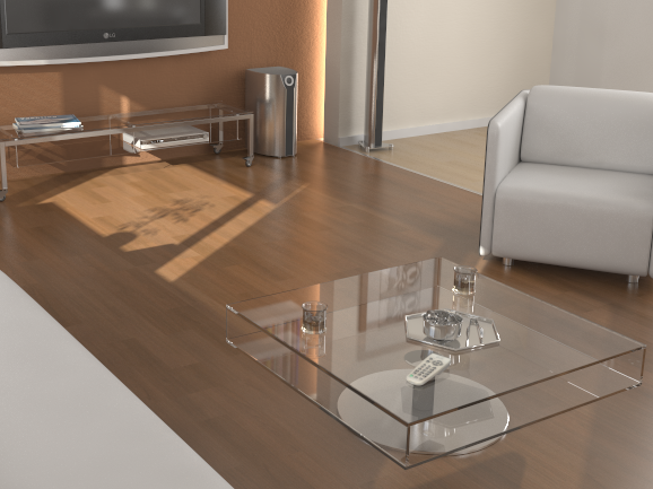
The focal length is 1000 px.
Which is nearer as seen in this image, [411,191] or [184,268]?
[184,268]

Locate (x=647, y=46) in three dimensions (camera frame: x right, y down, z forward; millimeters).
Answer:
(2192, -1353, 6902)

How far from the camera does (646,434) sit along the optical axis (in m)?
3.11

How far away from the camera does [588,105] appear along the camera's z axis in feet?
15.5

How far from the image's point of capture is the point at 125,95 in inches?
234

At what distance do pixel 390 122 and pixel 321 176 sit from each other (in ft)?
3.82

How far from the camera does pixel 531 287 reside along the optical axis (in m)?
4.26

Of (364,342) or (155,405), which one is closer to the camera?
(364,342)

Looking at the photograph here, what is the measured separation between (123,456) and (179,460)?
0.39 feet

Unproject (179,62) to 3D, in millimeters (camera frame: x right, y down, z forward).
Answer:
(-908, -1120, 6090)

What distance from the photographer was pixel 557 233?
429 cm

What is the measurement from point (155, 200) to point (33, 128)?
2.54 feet

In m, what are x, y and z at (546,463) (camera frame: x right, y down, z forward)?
(0.62, 0.62, 2.93)

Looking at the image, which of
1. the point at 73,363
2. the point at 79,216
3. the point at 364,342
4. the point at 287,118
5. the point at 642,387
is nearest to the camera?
the point at 73,363

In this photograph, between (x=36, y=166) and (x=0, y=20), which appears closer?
(x=0, y=20)

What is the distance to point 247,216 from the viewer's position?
5.12m

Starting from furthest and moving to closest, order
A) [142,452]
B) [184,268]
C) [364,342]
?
1. [184,268]
2. [364,342]
3. [142,452]

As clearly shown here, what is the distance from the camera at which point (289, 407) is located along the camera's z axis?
10.5 ft

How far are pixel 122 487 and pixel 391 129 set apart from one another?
510 cm

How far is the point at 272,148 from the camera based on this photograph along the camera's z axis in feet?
20.7

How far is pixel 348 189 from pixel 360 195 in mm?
148

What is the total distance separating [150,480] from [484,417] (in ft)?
3.54

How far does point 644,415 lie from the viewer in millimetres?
3227
